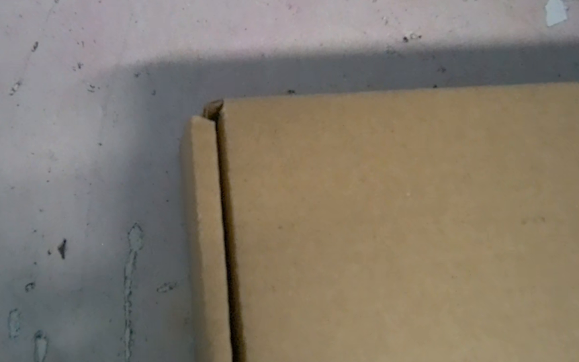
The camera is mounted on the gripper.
**Question:** Looking at this photo, what's the depth of the spot at pixel column 349, row 219? Report lengths in m. Use a full sentence.
**Answer:** Seen from the camera, the spot at pixel column 349, row 219 lies at a depth of 0.114 metres.

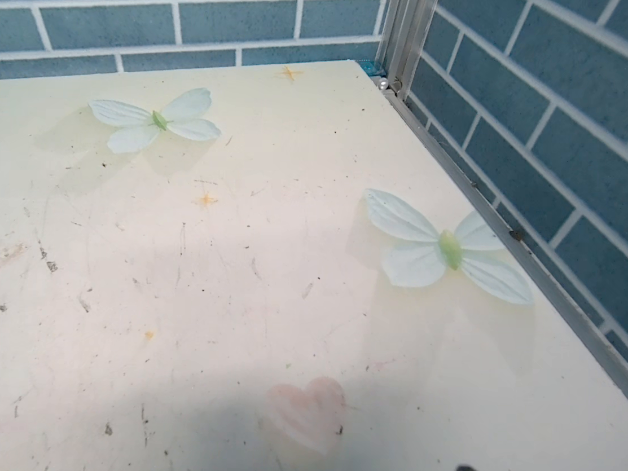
**Question:** Looking at this photo, what's the depth of the spot at pixel column 294, row 304? Report lengths in m. Use a full sentence.
**Answer:** Seen from the camera, the spot at pixel column 294, row 304 lies at a depth of 0.212 metres.

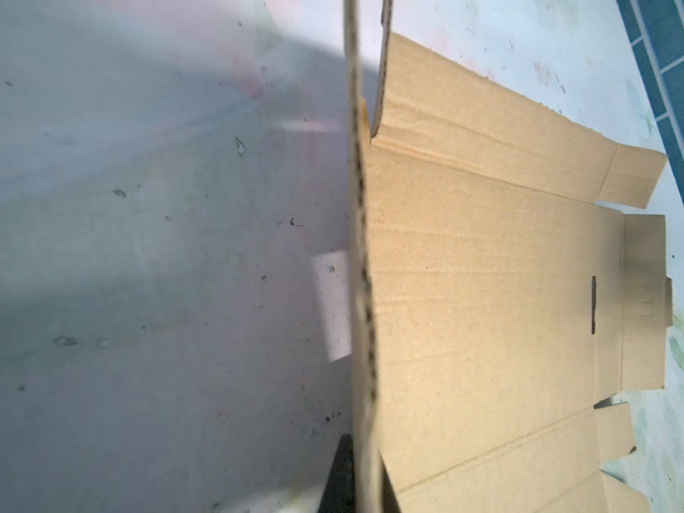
**Question:** Looking at this photo, what's the depth of the spot at pixel column 415, row 359? Report lengths in m. Use a full sentence.
**Answer:** Seen from the camera, the spot at pixel column 415, row 359 lies at a depth of 0.130 metres.

